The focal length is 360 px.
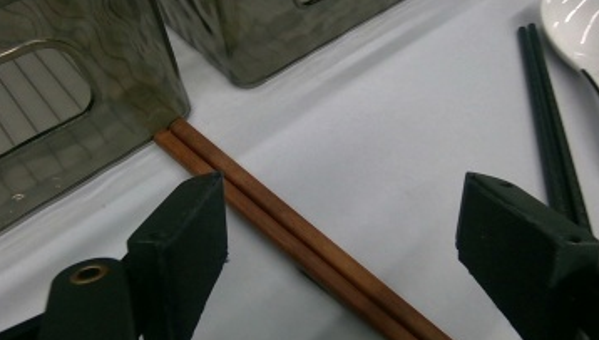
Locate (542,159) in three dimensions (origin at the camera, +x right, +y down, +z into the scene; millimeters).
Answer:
(111, -5, 160)

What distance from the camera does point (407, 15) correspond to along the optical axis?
0.220 metres

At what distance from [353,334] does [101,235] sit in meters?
0.102

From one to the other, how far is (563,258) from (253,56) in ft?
0.478

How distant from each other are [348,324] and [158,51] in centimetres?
12.1

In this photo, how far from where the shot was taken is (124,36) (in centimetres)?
12.6

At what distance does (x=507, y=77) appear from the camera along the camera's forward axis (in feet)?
0.626

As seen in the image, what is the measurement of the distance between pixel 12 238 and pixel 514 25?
0.276 m

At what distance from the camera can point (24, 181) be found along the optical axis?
135mm

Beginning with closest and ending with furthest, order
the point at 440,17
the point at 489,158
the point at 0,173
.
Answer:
the point at 0,173 → the point at 489,158 → the point at 440,17

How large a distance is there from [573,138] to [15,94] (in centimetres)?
27.0

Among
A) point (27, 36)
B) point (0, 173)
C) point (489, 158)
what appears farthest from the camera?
point (489, 158)

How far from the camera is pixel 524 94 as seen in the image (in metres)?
0.184

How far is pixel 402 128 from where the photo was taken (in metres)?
0.172

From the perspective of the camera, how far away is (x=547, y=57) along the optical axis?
0.198m

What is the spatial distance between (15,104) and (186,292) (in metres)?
0.164

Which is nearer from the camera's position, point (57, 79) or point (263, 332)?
point (263, 332)

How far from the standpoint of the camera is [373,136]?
0.554ft

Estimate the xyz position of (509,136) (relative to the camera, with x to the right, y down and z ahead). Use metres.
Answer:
(0.100, -0.016, 0.169)

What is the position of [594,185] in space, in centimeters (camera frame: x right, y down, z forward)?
(13.0, 0.7, 15.4)

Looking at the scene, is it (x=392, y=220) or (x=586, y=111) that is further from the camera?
(x=586, y=111)

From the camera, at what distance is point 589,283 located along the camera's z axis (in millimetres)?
62
